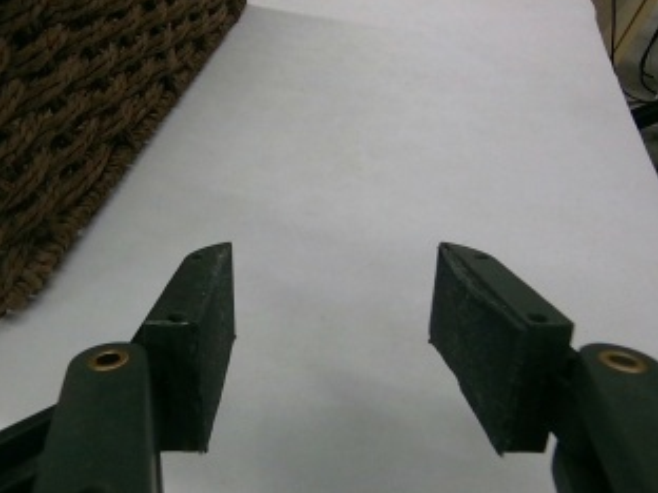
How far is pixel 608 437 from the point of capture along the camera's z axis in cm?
5.6

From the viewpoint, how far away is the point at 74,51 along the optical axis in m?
0.14

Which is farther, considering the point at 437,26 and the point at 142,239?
the point at 437,26

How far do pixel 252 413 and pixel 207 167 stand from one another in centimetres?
10.5

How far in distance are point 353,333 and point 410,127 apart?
117mm

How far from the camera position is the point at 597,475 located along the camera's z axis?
2.50 inches

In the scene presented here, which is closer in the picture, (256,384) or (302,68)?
(256,384)

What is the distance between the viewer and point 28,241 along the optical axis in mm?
133

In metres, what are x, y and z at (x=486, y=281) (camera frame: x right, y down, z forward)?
(0.028, 0.006, 0.084)

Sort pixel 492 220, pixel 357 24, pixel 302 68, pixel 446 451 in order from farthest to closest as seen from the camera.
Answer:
pixel 357 24 → pixel 302 68 → pixel 492 220 → pixel 446 451

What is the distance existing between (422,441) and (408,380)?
0.02m

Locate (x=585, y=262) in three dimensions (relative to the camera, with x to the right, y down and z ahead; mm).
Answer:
(93, 6, 174)

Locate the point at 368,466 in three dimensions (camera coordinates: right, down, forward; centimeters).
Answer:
(1.0, 5.6, 11.8)

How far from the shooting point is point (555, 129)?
0.23 metres

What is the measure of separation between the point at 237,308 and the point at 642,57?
5.262ft

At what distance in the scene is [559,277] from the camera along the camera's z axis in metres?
0.17

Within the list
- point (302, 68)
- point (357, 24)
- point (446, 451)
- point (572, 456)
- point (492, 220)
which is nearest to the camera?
point (572, 456)

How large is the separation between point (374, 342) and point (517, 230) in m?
0.08

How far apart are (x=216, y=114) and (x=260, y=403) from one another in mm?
141

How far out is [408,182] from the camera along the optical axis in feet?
0.63

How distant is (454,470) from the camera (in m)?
0.12

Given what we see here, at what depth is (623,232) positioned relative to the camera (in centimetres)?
18.6

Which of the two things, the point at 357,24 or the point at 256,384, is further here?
the point at 357,24
